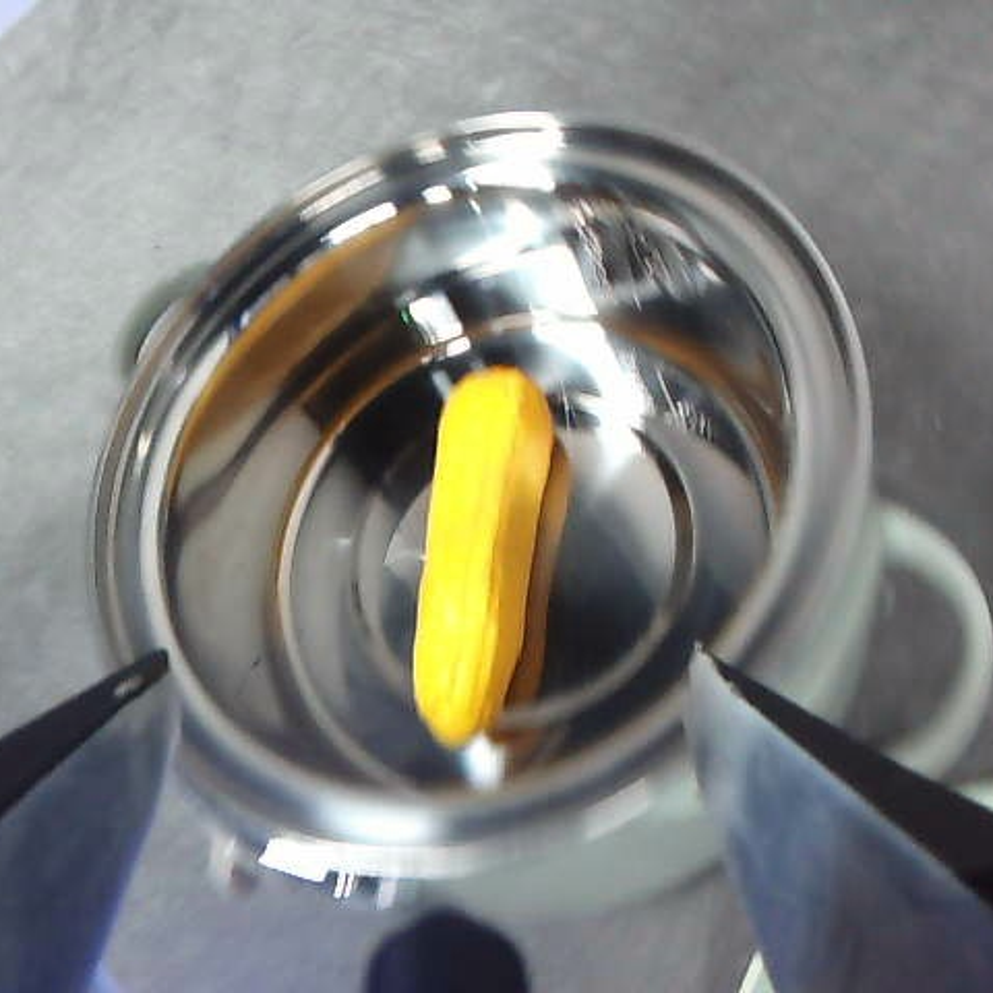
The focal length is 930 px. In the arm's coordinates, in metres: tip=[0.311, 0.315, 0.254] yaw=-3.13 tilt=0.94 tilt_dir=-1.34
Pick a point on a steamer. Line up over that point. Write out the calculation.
Steamer: pixel (478, 518)
Where the gripper would land: (554, 821)
Error right in the image ≈ -0.026 m
Error up in the image ≈ 0.108 m
Image right, in the arm's axes = (cos(yaw), sin(yaw)) = (cos(-3.13), sin(-3.13)) = (-1.000, -0.012)
Image up, in the arm's axes = (-sin(yaw), cos(yaw)) = (0.012, -1.000)
Move = error right * image right + error up * image up = -0.026 * (-1.000, -0.012) + 0.108 * (0.012, -1.000) = (0.027, -0.108) m
Target = tip + move = (0.311, 0.315) + (0.027, -0.108) = (0.338, 0.207) m
Distance to move = sqrt(0.027^2 + (-0.108)^2) = 0.111 m
Lined up already (within 0.02 m)? 0.111 >= 0.02, so no
